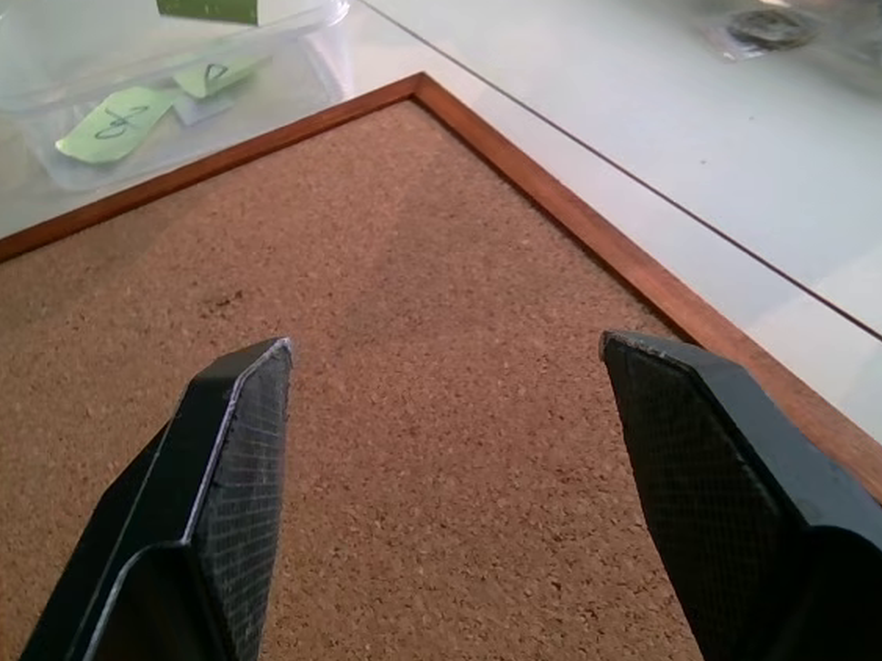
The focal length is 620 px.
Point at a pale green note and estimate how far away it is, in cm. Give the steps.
Location: (201, 80)
Edge pixels: (182, 88), (259, 62)
Apparent size = sqrt((259 - 182)^2 + (88 - 62)^2) = 81 px
Physical size: about 5.7 cm
Distance from the camera = focal length * physical size / apparent size = 620 * 5.7 / 81 = 43.6 cm
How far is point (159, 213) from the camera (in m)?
0.33
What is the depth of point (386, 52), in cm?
41.9
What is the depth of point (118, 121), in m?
0.39
